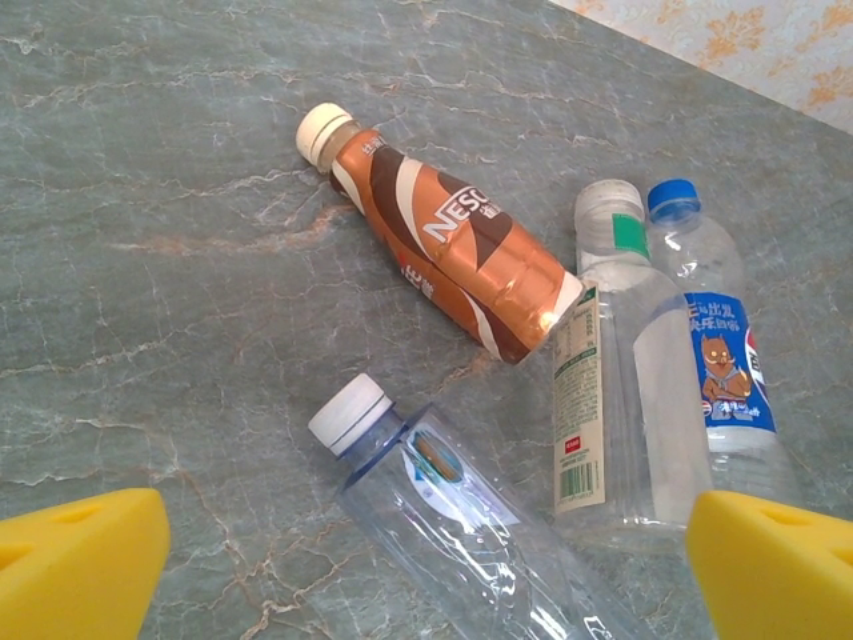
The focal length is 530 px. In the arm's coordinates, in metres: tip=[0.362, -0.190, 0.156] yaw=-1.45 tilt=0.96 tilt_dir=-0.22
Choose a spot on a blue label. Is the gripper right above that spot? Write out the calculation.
Blue label: pixel (724, 346)
Going straight down, the gripper lands at: (282, 544)
Offset right in the image ≈ 0.213 m
Offset up in the image ≈ 0.096 m
Image right, in the arm's axes = (cos(yaw), sin(yaw)) = (cos(-1.45), sin(-1.45)) = (0.121, -0.993)
Image up, in the arm's axes = (-sin(yaw), cos(yaw)) = (0.993, 0.121)
Move = offset right × image right + offset up × image up = 0.213 × (0.121, -0.993) + 0.096 × (0.993, 0.121) = (0.121, -0.200) m
Goal = tip + move = (0.362, -0.190) + (0.121, -0.200) = (0.483, -0.390) m
Distance to move = √(0.121² + (-0.200)²) = 0.234 m
Lined up (within 0.02 m)? 0.234 ≥ 0.02, so no
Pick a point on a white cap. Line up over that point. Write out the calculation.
White cap: pixel (360, 403)
Going straight down, the gripper lands at: (282, 544)
Offset right in the image ≈ 0.017 m
Offset up in the image ≈ 0.049 m
Image right, in the arm's axes = (cos(yaw), sin(yaw)) = (cos(-1.45), sin(-1.45)) = (0.121, -0.993)
Image up, in the arm's axes = (-sin(yaw), cos(yaw)) = (0.993, 0.121)
Move = offset right × image right + offset up × image up = 0.017 × (0.121, -0.993) + 0.049 × (0.993, 0.121) = (0.051, -0.011) m
Goal = tip + move = (0.362, -0.190) + (0.051, -0.011) = (0.413, -0.201) m
Distance to move = √(0.051² + (-0.011)²) = 0.052 m
Lined up to begin with (within 0.02 m)? 0.052 ≥ 0.02, so no
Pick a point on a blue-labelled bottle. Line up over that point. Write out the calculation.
Blue-labelled bottle: pixel (481, 556)
Going straight down, the gripper lands at: (282, 544)
Offset right in the image ≈ 0.064 m
Offset up in the image ≈ -0.006 m
Image right, in the arm's axes = (cos(yaw), sin(yaw)) = (cos(-1.45), sin(-1.45)) = (0.121, -0.993)
Image up, in the arm's axes = (-sin(yaw), cos(yaw)) = (0.993, 0.121)
Move = offset right × image right + offset up × image up = 0.064 × (0.121, -0.993) + (-0.006) × (0.993, 0.121) = (0.002, -0.064) m
Goal = tip + move = (0.362, -0.190) + (0.002, -0.064) = (0.364, -0.254) m
Distance to move = √(0.002² + (-0.064)²) = 0.064 m
Lined up to begin with (within 0.02 m)? 0.064 ≥ 0.02, so no
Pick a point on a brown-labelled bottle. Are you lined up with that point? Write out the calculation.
Brown-labelled bottle: pixel (455, 243)
Going straight down, the gripper lands at: (282, 544)
Offset right in the image ≈ 0.054 m
Offset up in the image ≈ 0.124 m
Image right, in the arm's axes = (cos(yaw), sin(yaw)) = (cos(-1.45), sin(-1.45)) = (0.121, -0.993)
Image up, in the arm's axes = (-sin(yaw), cos(yaw)) = (0.993, 0.121)
Move = offset right × image right + offset up × image up = 0.054 × (0.121, -0.993) + 0.124 × (0.993, 0.121) = (0.130, -0.039) m
Goal = tip + move = (0.362, -0.190) + (0.130, -0.039) = (0.492, -0.229) m
Distance to move = √(0.130² + (-0.039)²) = 0.136 m
Lined up (within 0.02 m)? 0.136 ≥ 0.02, so no
